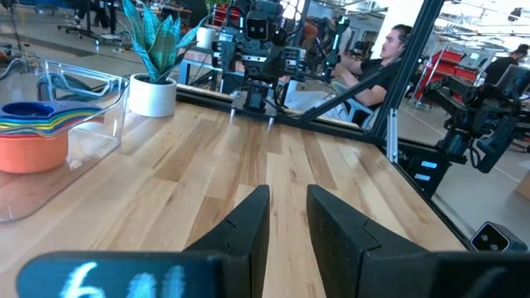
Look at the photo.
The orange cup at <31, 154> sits thirty-seven centimetres from the gripper's fingertips.
